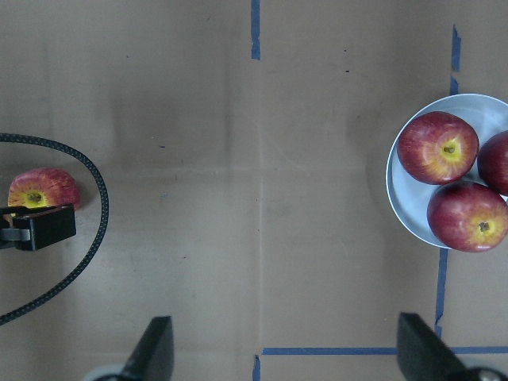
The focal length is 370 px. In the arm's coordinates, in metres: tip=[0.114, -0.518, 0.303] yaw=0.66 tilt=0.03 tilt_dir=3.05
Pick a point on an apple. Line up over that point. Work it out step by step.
Apple: at (438, 144)
Where the gripper would land: (270, 218)
Offset right in the image ≈ 0.172 m
Offset up in the image ≈ 0.085 m
Image right, in the arm's axes = (cos(yaw), sin(yaw)) = (cos(0.66), sin(0.66)) = (0.790, 0.613)
Image up, in the arm's axes = (-sin(yaw), cos(yaw)) = (-0.613, 0.790)
Move = offset right × image right + offset up × image up = 0.172 × (0.790, 0.613) + 0.085 × (-0.613, 0.790) = (0.084, 0.173) m
Goal = tip + move = (0.114, -0.518) + (0.084, 0.173) = (0.198, -0.345) m
Distance to move = √(0.084² + 0.173²) = 0.192 m
Lined up before the move (within 0.02 m)? 0.192 ≥ 0.02, so no
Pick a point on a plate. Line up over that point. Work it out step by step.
Plate: at (484, 111)
Where the gripper would land: (270, 218)
Offset right in the image ≈ 0.254 m
Offset up in the image ≈ 0.125 m
Image right, in the arm's axes = (cos(yaw), sin(yaw)) = (cos(0.66), sin(0.66)) = (0.790, 0.613)
Image up, in the arm's axes = (-sin(yaw), cos(yaw)) = (-0.613, 0.790)
Move = offset right × image right + offset up × image up = 0.254 × (0.790, 0.613) + 0.125 × (-0.613, 0.790) = (0.124, 0.254) m
Goal = tip + move = (0.114, -0.518) + (0.124, 0.254) = (0.238, -0.264) m
Distance to move = √(0.124² + 0.254²) = 0.283 m
Lined up before the move (within 0.02 m)? 0.283 ≥ 0.02, so no
